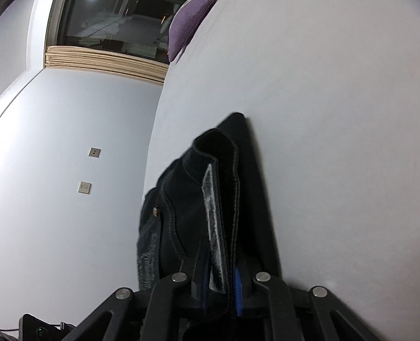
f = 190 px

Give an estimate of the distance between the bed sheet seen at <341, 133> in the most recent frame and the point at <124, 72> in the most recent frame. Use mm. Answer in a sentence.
A string stretched from the bed sheet seen at <341, 133> in the most recent frame to the point at <124, 72> in the most recent frame would measure 2677 millimetres.
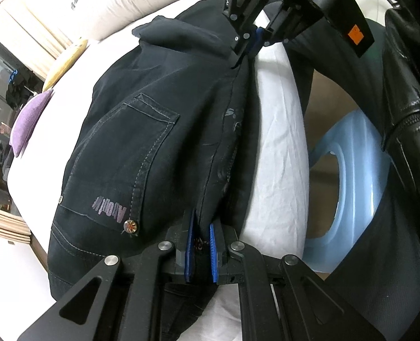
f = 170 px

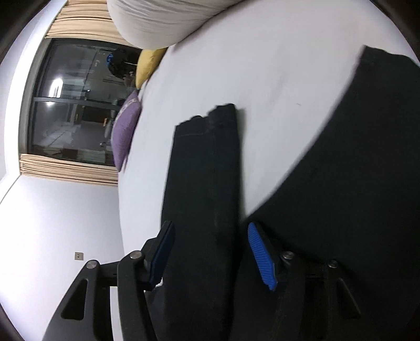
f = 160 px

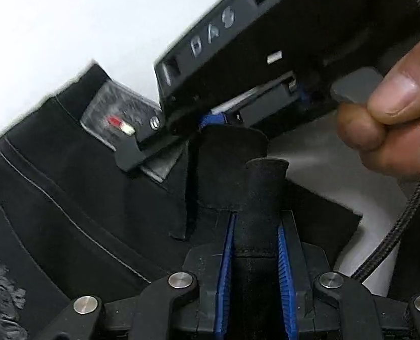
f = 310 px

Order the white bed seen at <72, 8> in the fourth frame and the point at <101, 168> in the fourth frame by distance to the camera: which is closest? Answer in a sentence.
Of the point at <101, 168> in the fourth frame and the white bed seen at <72, 8> in the fourth frame, the one nearer the lens is the point at <101, 168> in the fourth frame.
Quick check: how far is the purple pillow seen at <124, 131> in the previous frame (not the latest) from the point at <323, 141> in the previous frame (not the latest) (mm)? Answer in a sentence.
The direct distance between the purple pillow seen at <124, 131> in the previous frame (not the latest) and the point at <323, 141> in the previous frame (not the latest) works out to 891 millimetres.
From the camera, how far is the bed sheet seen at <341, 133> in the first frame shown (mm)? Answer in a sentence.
The scene depth at the bed sheet seen at <341, 133> in the first frame shown is 98 millimetres.
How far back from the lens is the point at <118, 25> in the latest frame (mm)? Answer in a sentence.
The point at <118, 25> in the latest frame appears at a camera distance of 321 millimetres.
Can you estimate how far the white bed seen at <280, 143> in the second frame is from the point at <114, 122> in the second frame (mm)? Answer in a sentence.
Going straight from the point at <114, 122> in the second frame to the white bed seen at <280, 143> in the second frame covers 157 millimetres.
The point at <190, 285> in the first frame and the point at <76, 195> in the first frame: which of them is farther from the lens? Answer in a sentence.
From the camera's viewpoint, the farther of the point at <190, 285> in the first frame and the point at <76, 195> in the first frame is the point at <76, 195> in the first frame.
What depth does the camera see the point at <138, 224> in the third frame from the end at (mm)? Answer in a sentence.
Along the camera's viewing axis, the point at <138, 224> in the third frame from the end is 114 millimetres out.
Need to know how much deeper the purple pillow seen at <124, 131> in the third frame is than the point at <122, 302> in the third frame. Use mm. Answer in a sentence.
From the viewpoint, the purple pillow seen at <124, 131> in the third frame is farther than the point at <122, 302> in the third frame by approximately 713 millimetres.
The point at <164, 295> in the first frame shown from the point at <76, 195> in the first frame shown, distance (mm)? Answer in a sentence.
The distance from the point at <164, 295> in the first frame shown to the point at <76, 195> in the first frame shown is 1609 millimetres.
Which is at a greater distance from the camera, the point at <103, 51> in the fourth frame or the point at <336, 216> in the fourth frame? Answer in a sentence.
From the camera's viewpoint, the farther of the point at <103, 51> in the fourth frame and the point at <336, 216> in the fourth frame is the point at <103, 51> in the fourth frame.
